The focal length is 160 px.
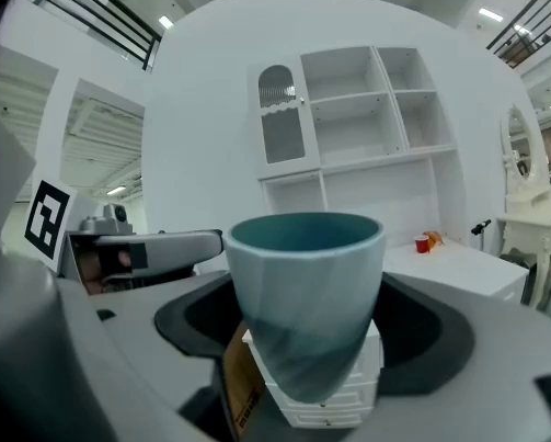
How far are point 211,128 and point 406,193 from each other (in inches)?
54.23

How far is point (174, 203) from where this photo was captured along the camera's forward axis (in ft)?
4.208

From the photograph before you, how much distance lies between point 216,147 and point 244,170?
0.295m

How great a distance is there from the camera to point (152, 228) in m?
1.424

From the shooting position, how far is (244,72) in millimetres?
943

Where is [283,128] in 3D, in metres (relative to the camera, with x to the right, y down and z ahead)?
(0.025, -0.414, 0.676)

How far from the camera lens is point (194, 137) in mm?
1142

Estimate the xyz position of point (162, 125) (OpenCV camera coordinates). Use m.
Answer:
(-1.072, -0.818, 1.254)

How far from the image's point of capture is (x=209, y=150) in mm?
1110

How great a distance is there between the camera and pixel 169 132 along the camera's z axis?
48.41 inches

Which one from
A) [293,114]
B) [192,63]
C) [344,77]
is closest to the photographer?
[293,114]

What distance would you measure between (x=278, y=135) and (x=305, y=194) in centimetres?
37.2

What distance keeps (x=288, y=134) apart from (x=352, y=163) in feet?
1.029

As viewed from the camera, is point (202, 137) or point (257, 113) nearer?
point (257, 113)

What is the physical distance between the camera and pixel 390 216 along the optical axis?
0.809 metres

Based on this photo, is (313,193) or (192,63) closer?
(313,193)

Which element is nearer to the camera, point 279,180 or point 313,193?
point 279,180

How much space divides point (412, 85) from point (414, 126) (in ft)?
0.869

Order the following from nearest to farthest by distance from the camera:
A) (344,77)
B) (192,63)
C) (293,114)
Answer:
1. (293,114)
2. (344,77)
3. (192,63)

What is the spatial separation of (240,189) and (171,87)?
131.3 centimetres

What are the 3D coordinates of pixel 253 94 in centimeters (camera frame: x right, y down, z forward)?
(-13.2, -62.0, 69.0)

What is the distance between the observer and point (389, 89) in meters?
0.502

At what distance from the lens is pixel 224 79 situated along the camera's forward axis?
3.285ft
